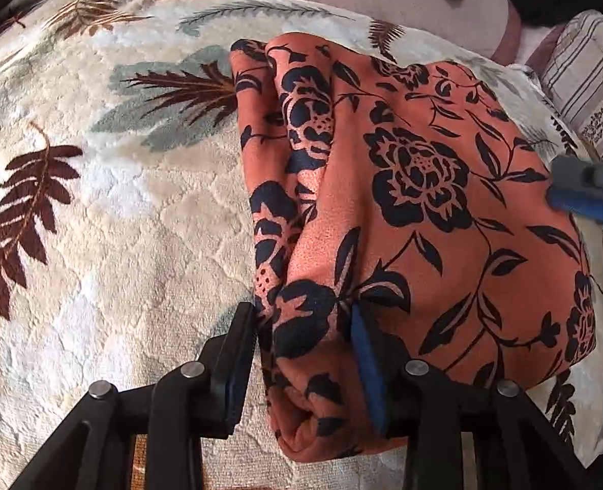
Looking at this photo, is the orange floral garment at [402, 206] or the spot at [78, 129] farther from where the picture was taken?
spot at [78, 129]
Looking at this photo, is the spot at [436, 305] or the spot at [225, 263] farther from where the picture was taken?
spot at [225, 263]
Looking at this photo, is the spot at [137, 249] or the spot at [89, 307] farther from where the picture was taken?
spot at [137, 249]
quick q: the spot at [48, 234] under 30 centimetres from the cam?
Yes
How far is the spot at [349, 198] from me, looking through this camera? [cm]
12.1
Distance between the orange floral garment at [402, 206] and the spot at [48, 234] please
[cm]
18.4
